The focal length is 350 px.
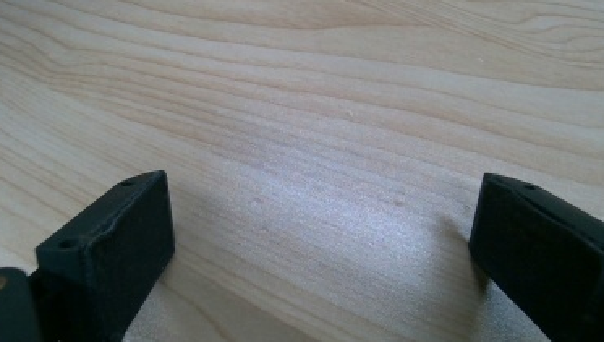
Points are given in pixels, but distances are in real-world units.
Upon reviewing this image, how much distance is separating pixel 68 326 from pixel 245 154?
0.068 m

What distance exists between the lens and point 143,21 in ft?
0.463

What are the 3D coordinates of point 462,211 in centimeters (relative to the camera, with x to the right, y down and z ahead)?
(5.0, 1.3, 11.0)

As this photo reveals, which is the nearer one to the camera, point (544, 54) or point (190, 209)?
point (190, 209)

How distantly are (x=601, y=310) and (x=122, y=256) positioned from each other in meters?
0.088

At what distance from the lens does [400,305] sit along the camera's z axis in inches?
3.84

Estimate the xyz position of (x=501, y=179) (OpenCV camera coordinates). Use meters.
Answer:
(0.048, 0.002, 0.086)

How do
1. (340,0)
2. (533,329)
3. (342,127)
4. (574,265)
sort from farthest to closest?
(340,0), (342,127), (533,329), (574,265)

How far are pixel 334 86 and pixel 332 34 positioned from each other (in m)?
0.026

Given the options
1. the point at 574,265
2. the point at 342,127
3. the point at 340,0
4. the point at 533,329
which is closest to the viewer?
the point at 574,265

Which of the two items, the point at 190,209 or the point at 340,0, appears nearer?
the point at 190,209

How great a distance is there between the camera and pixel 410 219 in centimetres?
10.8

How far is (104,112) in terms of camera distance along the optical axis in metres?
0.121

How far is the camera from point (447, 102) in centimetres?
12.8

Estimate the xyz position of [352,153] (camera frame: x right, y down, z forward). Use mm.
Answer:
(17, -6, 117)

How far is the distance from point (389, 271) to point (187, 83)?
0.094 meters

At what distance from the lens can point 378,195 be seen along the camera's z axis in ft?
0.365

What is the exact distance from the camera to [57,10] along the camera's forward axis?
143 millimetres

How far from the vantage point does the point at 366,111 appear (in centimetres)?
12.5

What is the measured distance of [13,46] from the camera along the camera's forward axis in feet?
0.439

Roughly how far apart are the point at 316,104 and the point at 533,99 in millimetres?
79
